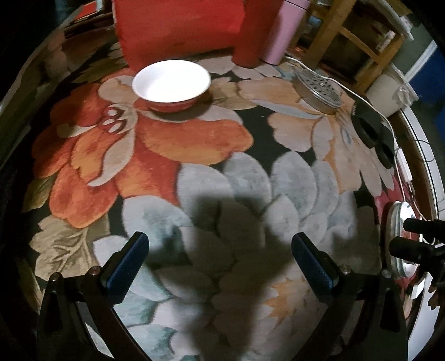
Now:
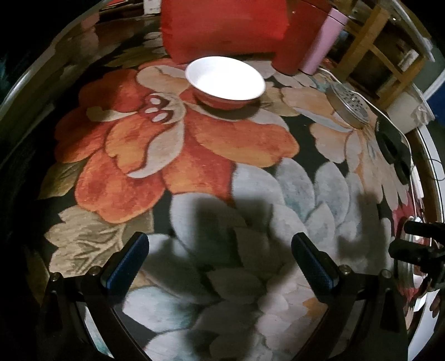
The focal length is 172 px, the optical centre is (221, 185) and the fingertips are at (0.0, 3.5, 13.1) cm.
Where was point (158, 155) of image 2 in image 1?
[112, 163]
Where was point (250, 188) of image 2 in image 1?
[195, 187]
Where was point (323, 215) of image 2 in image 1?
[282, 209]
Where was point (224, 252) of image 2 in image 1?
[172, 251]
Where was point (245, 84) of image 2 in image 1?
[190, 83]
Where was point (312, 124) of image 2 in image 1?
[271, 115]
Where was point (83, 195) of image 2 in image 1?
[55, 205]
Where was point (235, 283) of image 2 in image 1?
[186, 281]
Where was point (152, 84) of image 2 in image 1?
[111, 96]
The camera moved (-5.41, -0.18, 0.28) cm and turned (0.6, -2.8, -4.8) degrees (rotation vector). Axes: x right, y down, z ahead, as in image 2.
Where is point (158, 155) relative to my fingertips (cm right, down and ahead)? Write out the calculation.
Match in image 1: (112, 163)
Lens distortion: too large to triangulate
Estimated depth ≈ 19.3 cm
Right of the camera ≈ -7.5 cm
Down from the camera ≈ -3.6 cm
Offset = (right, down, depth) − fingertips = (-7.5, -3.6, 19.3) − (0.0, 3.5, 13.1) = (-7.5, -7.1, 6.2) cm
Would closing now pinch that exact spot? no
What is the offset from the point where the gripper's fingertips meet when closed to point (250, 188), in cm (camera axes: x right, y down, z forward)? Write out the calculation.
Match in image 1: (195, 187)
Lens distortion: small
With the camera's turn undone = (195, 187) rotated by (-0.6, 2.8, 4.8) degrees = (203, 187)
Shift in x = 203 − 250 = -47 px
Pixels from centre = 203 − 221 = -18 px
Depth = (focal length × move right − pixels from centre × move ahead) ÷ shift = (172 × (-5.41) − (-18) × 0.28) ÷ (-47) = (-930.52 − (-5.04)) ÷ (-47) = -925.48 ÷ (-47) = 19.7 cm
Right of the camera = (x − centre x) × depth ÷ focal length = (250 − 221) × 19.7 ÷ 172 = 3.3 cm
Down from the camera = (y − centre y) × depth ÷ focal length = (188 − 185) × 19.7 ÷ 172 = 0.3 cm
Offset = (right, down, depth) − fingertips = (3.3, 0.3, 19.7) − (0.0, 3.5, 13.1) = (3.3, -3.2, 6.6) cm
Would closing now pinch that exact spot? no
